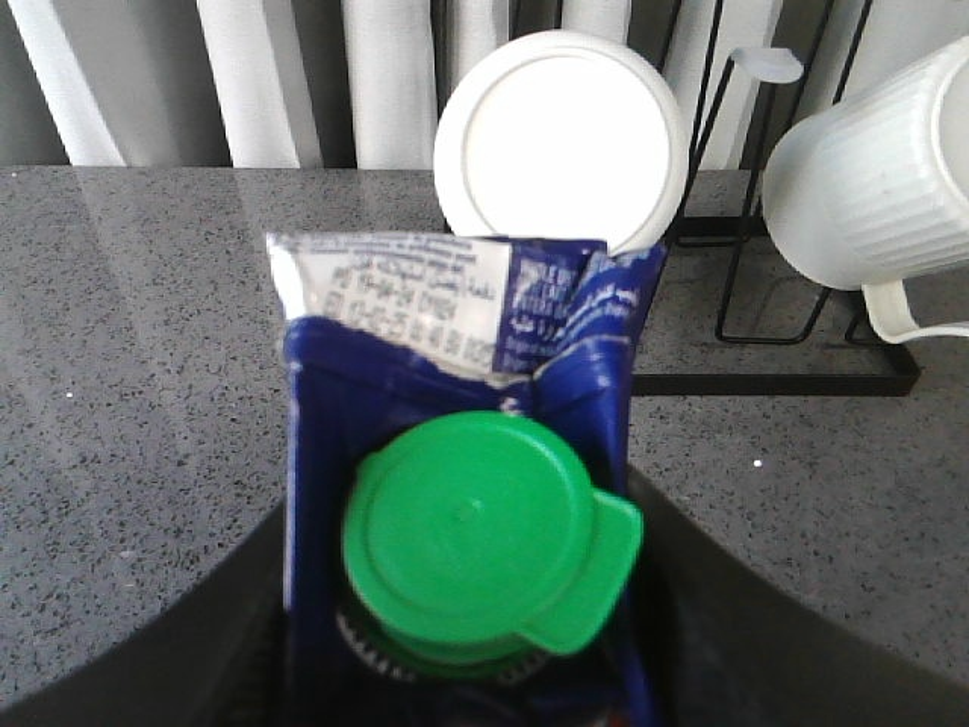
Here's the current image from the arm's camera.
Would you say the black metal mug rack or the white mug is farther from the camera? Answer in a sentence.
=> The black metal mug rack is farther.
